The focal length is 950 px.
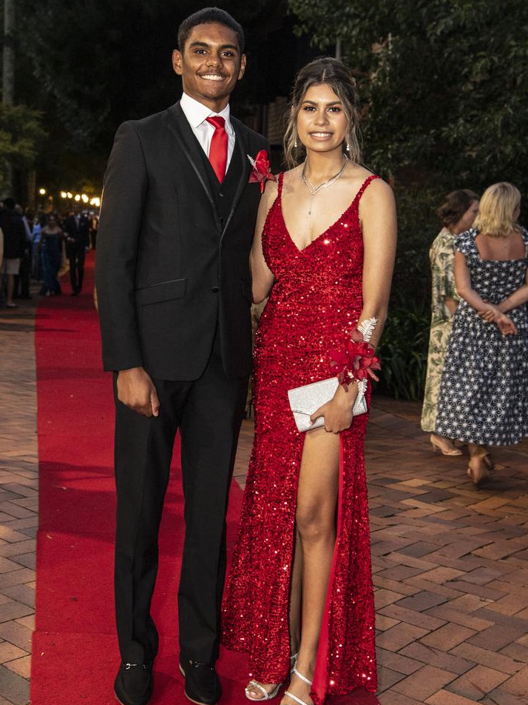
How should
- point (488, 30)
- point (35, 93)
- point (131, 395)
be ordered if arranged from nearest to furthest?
point (131, 395) → point (488, 30) → point (35, 93)

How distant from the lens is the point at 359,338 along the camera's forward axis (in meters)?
3.10

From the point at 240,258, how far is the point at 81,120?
19.6 m

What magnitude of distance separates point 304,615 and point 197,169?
1.57 metres

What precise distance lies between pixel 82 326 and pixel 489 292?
971cm

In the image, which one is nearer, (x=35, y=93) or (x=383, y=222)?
(x=383, y=222)

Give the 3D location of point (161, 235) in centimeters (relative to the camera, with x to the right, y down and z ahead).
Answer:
(-34, -38, 310)

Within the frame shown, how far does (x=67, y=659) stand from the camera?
11.6 ft

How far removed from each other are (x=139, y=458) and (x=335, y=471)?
66 cm

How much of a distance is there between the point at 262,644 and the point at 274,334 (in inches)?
42.8

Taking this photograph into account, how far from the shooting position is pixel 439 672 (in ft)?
12.0

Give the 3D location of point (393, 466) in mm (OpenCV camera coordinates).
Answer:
(965, 844, 7051)

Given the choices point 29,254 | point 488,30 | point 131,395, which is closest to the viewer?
point 131,395

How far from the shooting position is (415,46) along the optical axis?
1085cm

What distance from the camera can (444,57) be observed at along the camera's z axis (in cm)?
1061

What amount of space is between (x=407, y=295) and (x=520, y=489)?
5.33 metres

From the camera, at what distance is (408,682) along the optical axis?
357 centimetres

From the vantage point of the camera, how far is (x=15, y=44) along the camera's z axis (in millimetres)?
23233

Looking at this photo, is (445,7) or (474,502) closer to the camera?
(474,502)

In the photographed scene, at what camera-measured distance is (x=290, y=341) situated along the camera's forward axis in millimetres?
3221

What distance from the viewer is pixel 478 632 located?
13.3ft

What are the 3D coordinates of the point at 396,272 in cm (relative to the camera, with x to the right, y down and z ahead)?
(163, -98, 1165)

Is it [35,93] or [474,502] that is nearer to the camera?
[474,502]
